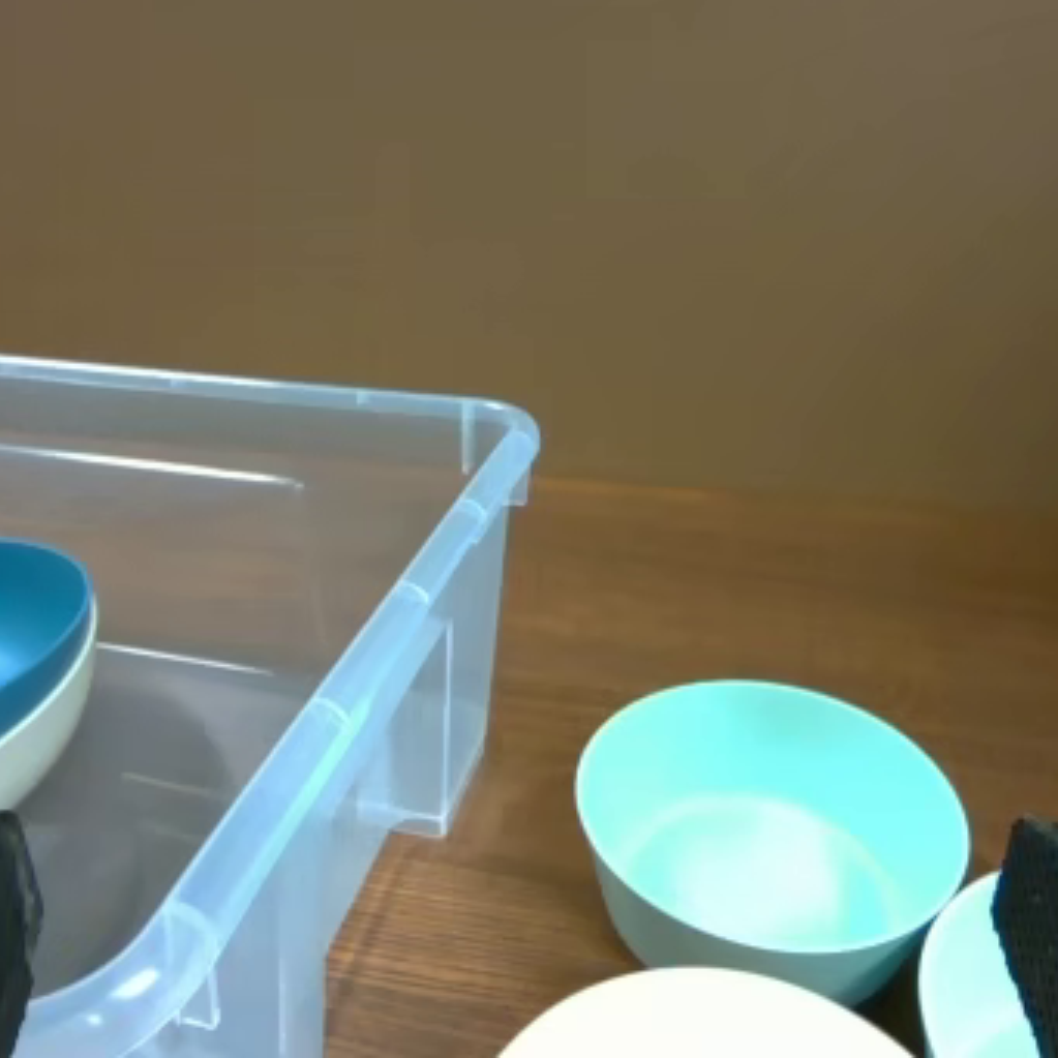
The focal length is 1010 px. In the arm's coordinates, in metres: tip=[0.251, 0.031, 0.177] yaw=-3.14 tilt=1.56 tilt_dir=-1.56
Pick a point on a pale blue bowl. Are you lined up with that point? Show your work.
Pale blue bowl: pixel (771, 811)
Where the gripper would land if lowered straight down: below the image
Error right in the image ≈ 0.083 m
Error up in the image ≈ 0.211 m
Image right, in the arm's axes = (cos(yaw), sin(yaw)) = (cos(-3.14), sin(-3.14)) = (-1.000, -0.002)
Image up, in the arm's axes = (-sin(yaw), cos(yaw)) = (0.002, -1.000)
Move = error right × image right + error up × image up = 0.083 × (-1.000, -0.002) + 0.211 × (0.002, -1.000) = (-0.083, -0.211) m
New position = tip + move = (0.251, 0.031) + (-0.083, -0.211) = (0.168, -0.180) m
Length of the move = √((-0.083)² + (-0.211)²) = 0.227 m
Lined up (within 0.02 m)? 0.227 ≥ 0.02, so no
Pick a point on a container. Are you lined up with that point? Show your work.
Container: pixel (280, 513)
Where the gripper would land if lowered straight down: below the image
Error right in the image ≈ -0.107 m
Error up in the image ≈ 0.292 m
Image right, in the arm's axes = (cos(yaw), sin(yaw)) = (cos(-3.14), sin(-3.14)) = (-1.000, -0.002)
Image up, in the arm's axes = (-sin(yaw), cos(yaw)) = (0.002, -1.000)
Move = error right × image right + error up × image up = -0.107 × (-1.000, -0.002) + 0.292 × (0.002, -1.000) = (0.108, -0.292) m
New position = tip + move = (0.251, 0.031) + (0.108, -0.292) = (0.359, -0.261) m
Length of the move = √(0.108² + (-0.292)²) = 0.311 m
Lined up (within 0.02 m)? 0.311 ≥ 0.02, so no
